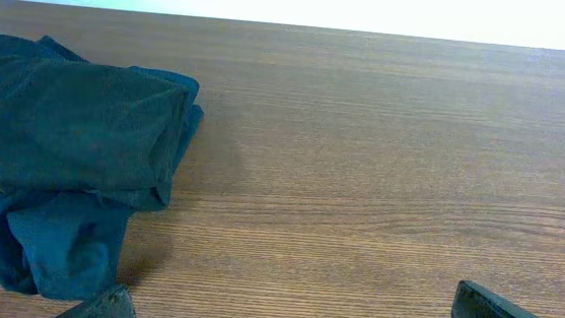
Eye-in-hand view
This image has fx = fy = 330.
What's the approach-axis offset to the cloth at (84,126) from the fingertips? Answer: Around 14.9 cm
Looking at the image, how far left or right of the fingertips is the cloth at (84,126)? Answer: Left 14.6 cm
